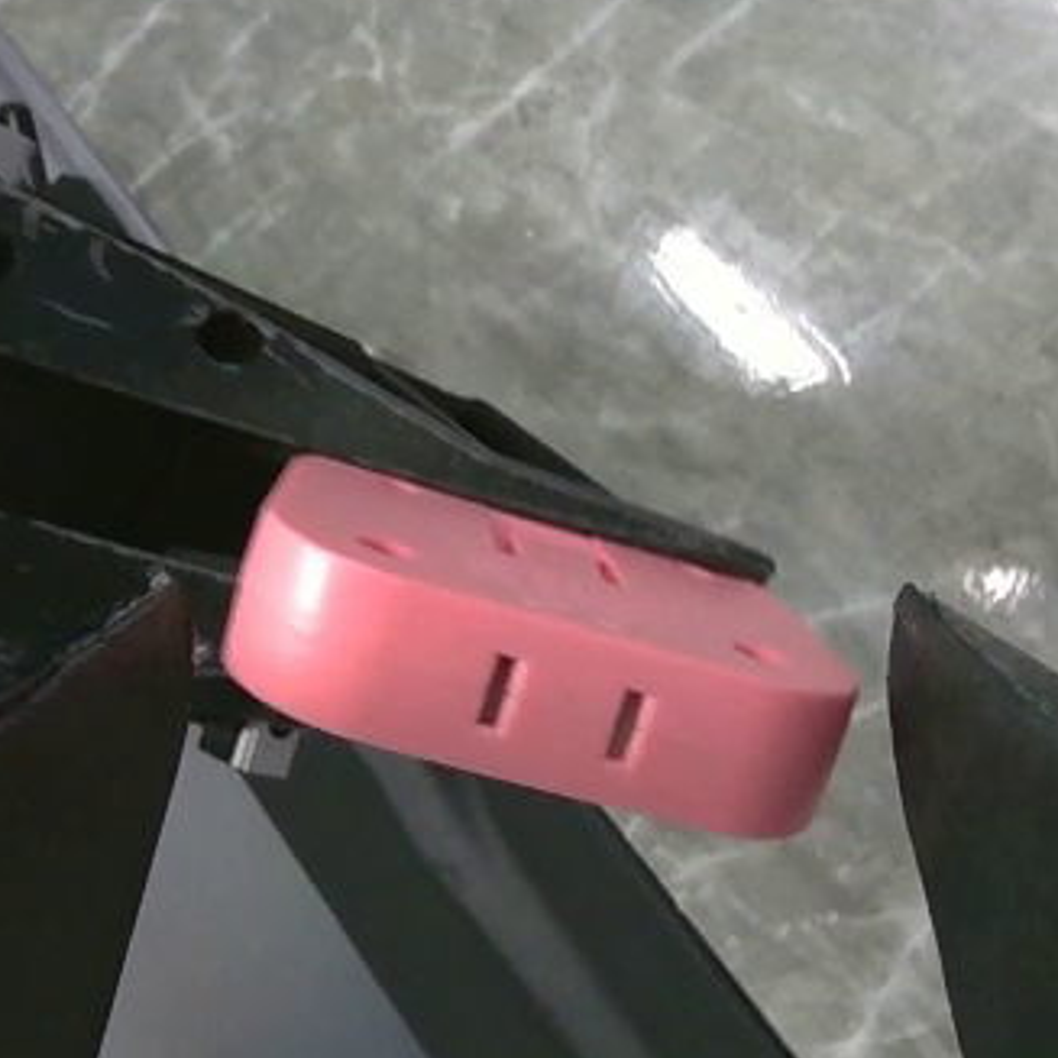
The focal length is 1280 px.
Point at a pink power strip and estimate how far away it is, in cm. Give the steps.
Pixel: (418, 622)
Opposite edges: (241, 571), (840, 745)
Apparent span = sqrt((840 - 241)^2 + (745 - 571)^2) = 624 px
True span: about 6.1 cm
Depth = focal length * true span / apparent span = 1280 * 6.1 / 624 = 12.5 cm
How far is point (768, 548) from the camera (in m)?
0.374
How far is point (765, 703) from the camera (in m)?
0.121
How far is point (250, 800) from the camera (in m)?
0.496
